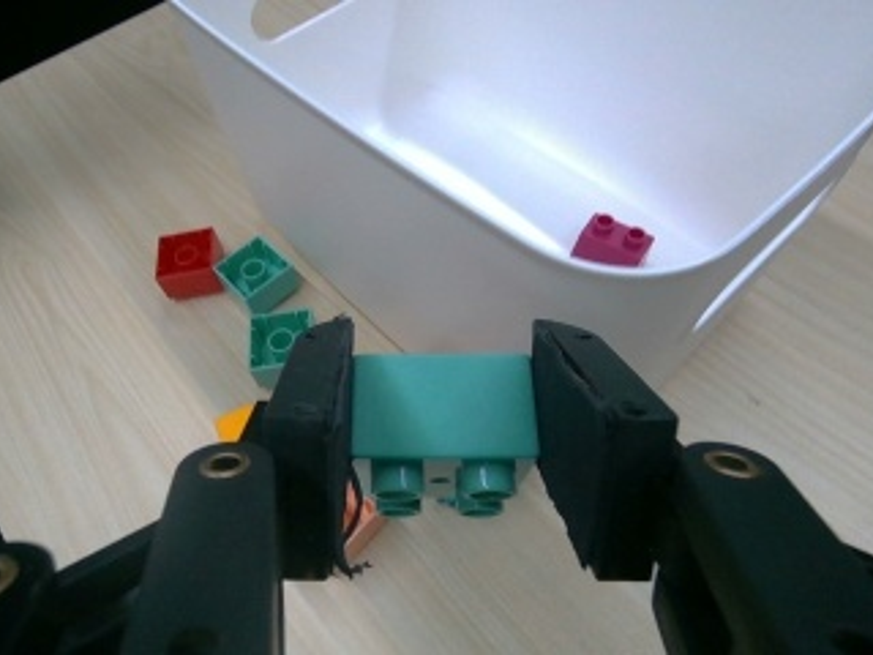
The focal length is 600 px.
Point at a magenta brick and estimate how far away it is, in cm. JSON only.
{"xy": [612, 238], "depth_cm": 29.2}
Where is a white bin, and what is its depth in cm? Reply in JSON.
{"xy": [429, 233], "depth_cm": 18.0}
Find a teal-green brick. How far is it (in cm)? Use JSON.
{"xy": [443, 408], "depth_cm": 9.7}
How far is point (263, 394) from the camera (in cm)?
29.7
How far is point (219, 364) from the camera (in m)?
0.309
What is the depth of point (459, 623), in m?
0.233
